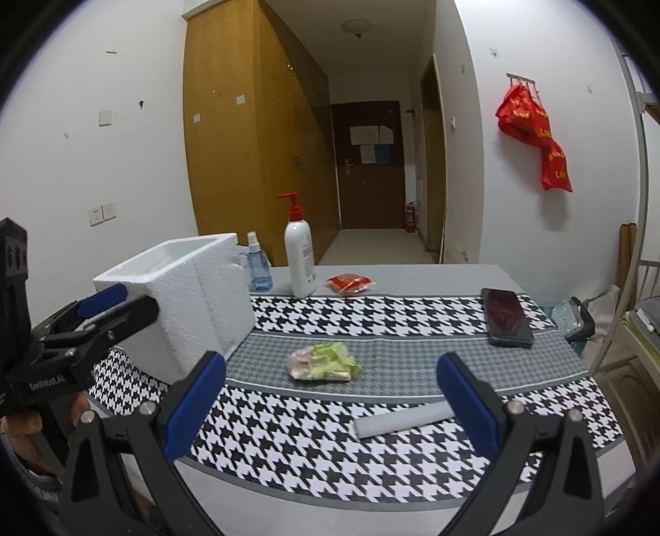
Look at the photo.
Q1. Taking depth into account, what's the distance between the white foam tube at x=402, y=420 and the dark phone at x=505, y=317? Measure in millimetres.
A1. 259 millimetres

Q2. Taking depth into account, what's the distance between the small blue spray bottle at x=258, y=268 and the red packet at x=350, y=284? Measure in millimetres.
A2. 198 millimetres

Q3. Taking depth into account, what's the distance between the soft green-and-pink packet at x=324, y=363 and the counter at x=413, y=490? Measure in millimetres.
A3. 181 millimetres

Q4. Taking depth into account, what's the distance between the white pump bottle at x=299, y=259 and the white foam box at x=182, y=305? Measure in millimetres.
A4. 247 millimetres

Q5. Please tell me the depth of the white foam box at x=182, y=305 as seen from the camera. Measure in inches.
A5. 9.8 inches

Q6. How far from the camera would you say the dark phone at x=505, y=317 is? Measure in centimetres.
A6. 33.9 centimetres

